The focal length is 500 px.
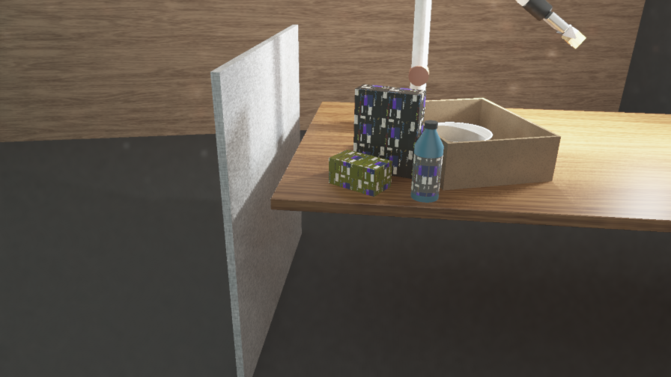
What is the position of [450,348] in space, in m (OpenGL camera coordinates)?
(0.367, -0.511, -1.609)

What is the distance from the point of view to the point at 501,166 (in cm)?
123.8

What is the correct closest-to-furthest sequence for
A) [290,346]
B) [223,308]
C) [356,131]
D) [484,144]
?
[484,144]
[356,131]
[290,346]
[223,308]

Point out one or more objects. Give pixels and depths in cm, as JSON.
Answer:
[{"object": "box", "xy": [360, 172], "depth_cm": 118.8}, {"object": "cube", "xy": [576, 40], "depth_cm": 152.2}, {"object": "bottle", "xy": [427, 164], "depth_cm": 112.6}]

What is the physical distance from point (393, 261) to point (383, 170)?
96.0 cm

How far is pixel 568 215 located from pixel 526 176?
0.589 ft

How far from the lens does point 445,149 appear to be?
119.3 centimetres

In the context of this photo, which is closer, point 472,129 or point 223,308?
point 472,129

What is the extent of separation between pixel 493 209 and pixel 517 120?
39.7cm

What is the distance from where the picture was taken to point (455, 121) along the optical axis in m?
1.601

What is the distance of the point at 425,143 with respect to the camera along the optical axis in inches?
43.94

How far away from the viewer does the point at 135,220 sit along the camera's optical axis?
2.388 metres

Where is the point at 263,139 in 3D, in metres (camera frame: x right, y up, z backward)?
(-0.210, 0.144, -1.477)

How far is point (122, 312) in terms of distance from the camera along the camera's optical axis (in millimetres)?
1756

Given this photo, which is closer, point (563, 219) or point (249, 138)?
point (563, 219)

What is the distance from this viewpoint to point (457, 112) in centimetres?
159.0

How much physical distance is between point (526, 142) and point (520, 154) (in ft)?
0.104

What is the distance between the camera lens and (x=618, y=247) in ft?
7.240
